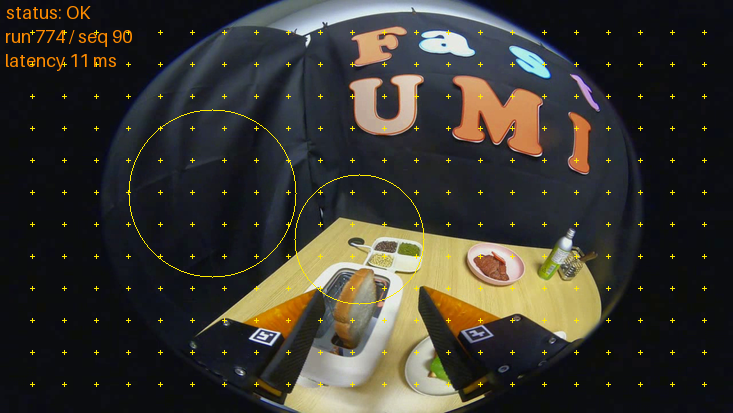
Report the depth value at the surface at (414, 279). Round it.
The surface at (414, 279) has a depth from the camera of 46cm.
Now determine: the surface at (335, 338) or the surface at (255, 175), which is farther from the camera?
Comparing how far the surface at (335, 338) and the surface at (255, 175) are from the camera, the farther is the surface at (255, 175).
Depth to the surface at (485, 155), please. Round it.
The surface at (485, 155) has a depth from the camera of 57cm.
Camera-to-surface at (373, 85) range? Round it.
Looking through the camera, the surface at (373, 85) is about 62cm away.
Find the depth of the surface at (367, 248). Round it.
The estimated depth of the surface at (367, 248) from the camera is 59cm.
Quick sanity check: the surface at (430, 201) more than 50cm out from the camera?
yes
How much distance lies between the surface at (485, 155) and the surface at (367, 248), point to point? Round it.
The estimated distance from the surface at (367, 248) to the surface at (485, 155) is 57cm.
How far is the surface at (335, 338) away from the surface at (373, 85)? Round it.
In the real scene, the surface at (335, 338) and the surface at (373, 85) are separated by 91cm, point to point.
